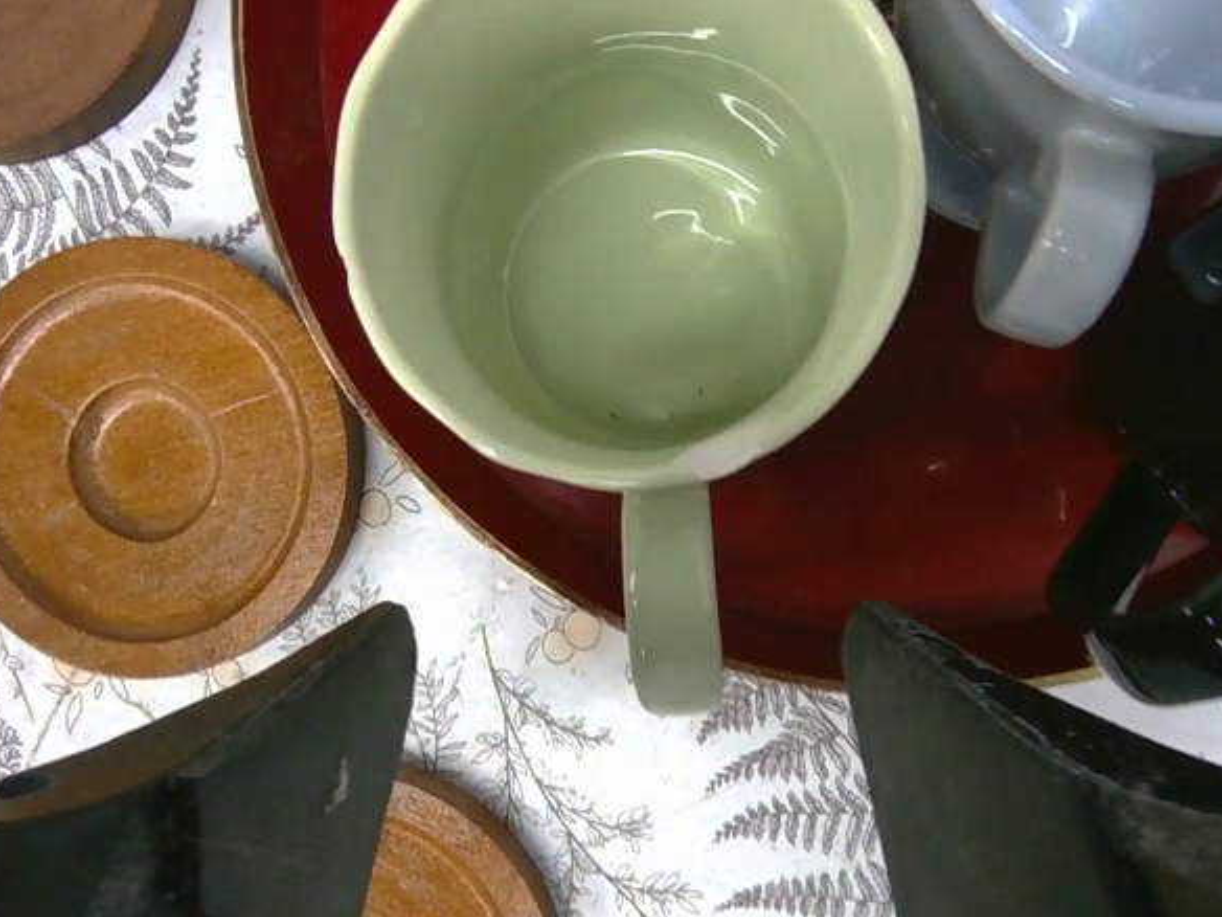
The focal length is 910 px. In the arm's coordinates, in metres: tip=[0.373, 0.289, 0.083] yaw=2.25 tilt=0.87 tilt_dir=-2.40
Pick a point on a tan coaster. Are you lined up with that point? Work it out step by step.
Tan coaster: pixel (145, 463)
Going straight down, the gripper lands at: (627, 621)
Offset right in the image ≈ -0.128 m
Offset up in the image ≈ 0.030 m
Image right, in the arm's axes = (cos(yaw), sin(yaw)) = (cos(2.25), sin(2.25)) = (-0.628, 0.778)
Image up, in the arm's axes = (-sin(yaw), cos(yaw)) = (-0.778, -0.628)
Move = offset right × image right + offset up × image up = -0.128 × (-0.628, 0.778) + 0.030 × (-0.778, -0.628) = (0.057, -0.118) m
Target = tip + move = (0.373, 0.289) + (0.057, -0.118) = (0.430, 0.171) m
Length of the move = √(0.057² + (-0.118)²) = 0.131 m
Lined up (within 0.02 m)? 0.131 ≥ 0.02, so no
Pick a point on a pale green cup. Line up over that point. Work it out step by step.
Pale green cup: pixel (632, 166)
Going straight down, the gripper lands at: (627, 621)
Offset right in the image ≈ 0.000 m
Offset up in the image ≈ 0.081 m
Image right, in the arm's axes = (cos(yaw), sin(yaw)) = (cos(2.25), sin(2.25)) = (-0.628, 0.778)
Image up, in the arm's axes = (-sin(yaw), cos(yaw)) = (-0.778, -0.628)
Move = offset right × image right + offset up × image up = 0.000 × (-0.628, 0.778) + 0.081 × (-0.778, -0.628) = (-0.063, -0.051) m
Target = tip + move = (0.373, 0.289) + (-0.063, -0.051) = (0.310, 0.238) m
Length of the move = √((-0.063)² + (-0.051)²) = 0.081 m
Lined up before the move (within 0.02 m)? 0.081 ≥ 0.02, so no
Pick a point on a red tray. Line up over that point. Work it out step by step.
Red tray: pixel (915, 509)
Going straight down, the gripper lands at: (627, 621)
Offset right in the image ≈ 0.063 m
Offset up in the image ≈ 0.018 m
Image right, in the arm's axes = (cos(yaw), sin(yaw)) = (cos(2.25), sin(2.25)) = (-0.628, 0.778)
Image up, in the arm's axes = (-sin(yaw), cos(yaw)) = (-0.778, -0.628)
Move = offset right × image right + offset up × image up = 0.063 × (-0.628, 0.778) + 0.018 × (-0.778, -0.628) = (-0.054, 0.038) m
Target = tip + move = (0.373, 0.289) + (-0.054, 0.038) = (0.319, 0.327) m
Length of the move = √((-0.054)² + 0.038²) = 0.066 m
Lined up before the move (within 0.02 m)? 0.066 ≥ 0.02, so no
